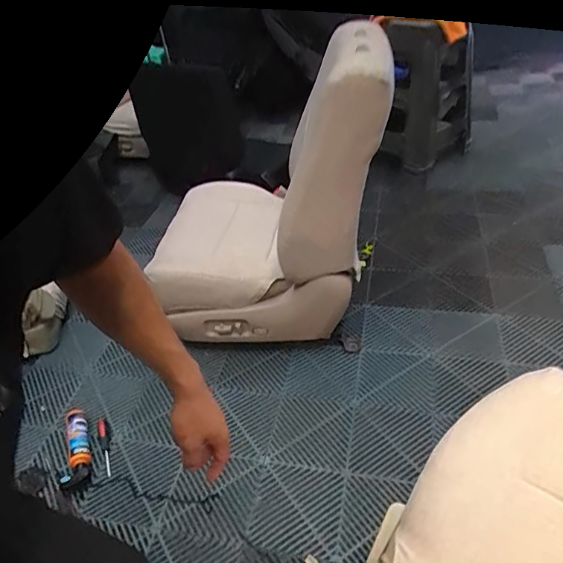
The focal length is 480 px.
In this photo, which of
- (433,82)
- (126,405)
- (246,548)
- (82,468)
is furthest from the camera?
(433,82)

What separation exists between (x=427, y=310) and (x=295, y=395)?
0.500 meters

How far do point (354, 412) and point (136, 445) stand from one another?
1.838 ft

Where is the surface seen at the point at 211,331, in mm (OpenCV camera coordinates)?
(-196, 142, 1352)

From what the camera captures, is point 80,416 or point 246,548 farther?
point 80,416

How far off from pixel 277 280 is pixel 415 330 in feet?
1.519

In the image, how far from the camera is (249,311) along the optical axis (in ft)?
4.417

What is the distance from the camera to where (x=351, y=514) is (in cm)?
103.7

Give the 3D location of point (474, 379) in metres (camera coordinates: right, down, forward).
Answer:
(0.525, 0.267, 1.309)

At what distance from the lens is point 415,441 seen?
45.26 inches

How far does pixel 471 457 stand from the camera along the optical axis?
2.483 feet

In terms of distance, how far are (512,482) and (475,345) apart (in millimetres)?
710

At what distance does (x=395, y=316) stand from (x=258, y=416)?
54.1cm

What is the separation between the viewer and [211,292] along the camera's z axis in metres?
1.410

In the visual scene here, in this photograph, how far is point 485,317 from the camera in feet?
4.804

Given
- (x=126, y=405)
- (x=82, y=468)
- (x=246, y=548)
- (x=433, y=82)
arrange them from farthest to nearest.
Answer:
(x=433, y=82) > (x=126, y=405) > (x=82, y=468) > (x=246, y=548)

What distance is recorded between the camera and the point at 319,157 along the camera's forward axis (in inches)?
43.33

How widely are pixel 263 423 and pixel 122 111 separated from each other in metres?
1.587

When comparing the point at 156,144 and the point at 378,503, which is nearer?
the point at 378,503

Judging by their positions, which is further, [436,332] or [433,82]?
[433,82]

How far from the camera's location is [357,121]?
3.373ft

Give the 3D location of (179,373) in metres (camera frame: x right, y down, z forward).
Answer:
(-0.118, 0.107, 0.559)

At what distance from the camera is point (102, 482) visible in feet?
3.704
